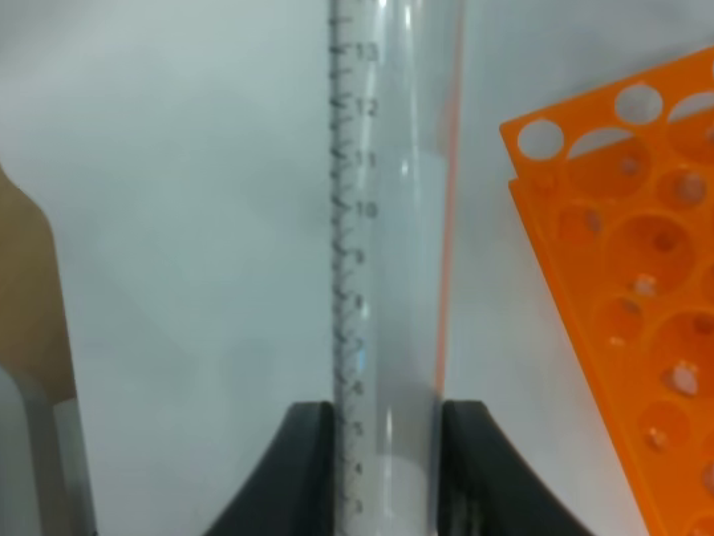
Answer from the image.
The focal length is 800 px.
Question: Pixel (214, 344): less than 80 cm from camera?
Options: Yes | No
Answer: Yes

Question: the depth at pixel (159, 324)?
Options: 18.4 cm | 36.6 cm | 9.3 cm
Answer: 36.6 cm

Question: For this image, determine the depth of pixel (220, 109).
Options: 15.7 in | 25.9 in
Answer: 15.7 in

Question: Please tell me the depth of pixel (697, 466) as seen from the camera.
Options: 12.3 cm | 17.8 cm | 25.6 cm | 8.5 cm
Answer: 25.6 cm

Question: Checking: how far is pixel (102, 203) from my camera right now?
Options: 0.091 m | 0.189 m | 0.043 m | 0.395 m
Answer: 0.395 m

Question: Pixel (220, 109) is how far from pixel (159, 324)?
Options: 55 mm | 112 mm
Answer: 112 mm

